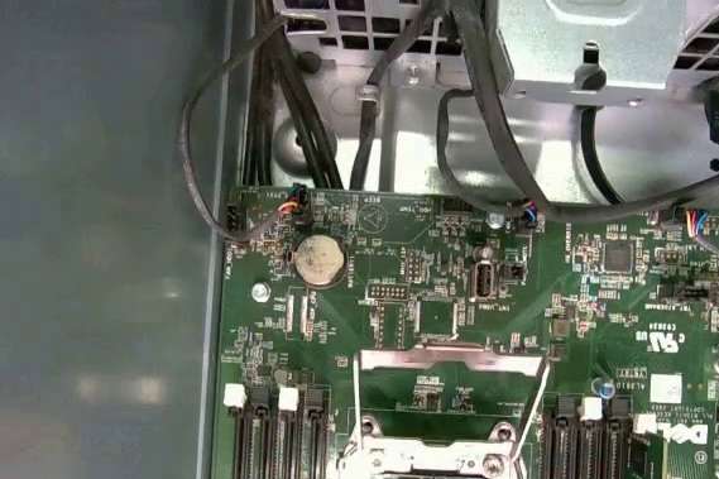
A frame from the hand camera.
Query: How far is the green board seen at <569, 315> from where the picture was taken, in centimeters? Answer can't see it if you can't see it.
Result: 20.5
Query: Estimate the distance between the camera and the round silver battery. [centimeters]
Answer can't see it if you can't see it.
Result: 19.9
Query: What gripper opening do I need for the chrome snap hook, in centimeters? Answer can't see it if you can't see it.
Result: can't see it
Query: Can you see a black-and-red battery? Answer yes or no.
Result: No.
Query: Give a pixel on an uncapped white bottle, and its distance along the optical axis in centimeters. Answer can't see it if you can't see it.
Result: can't see it
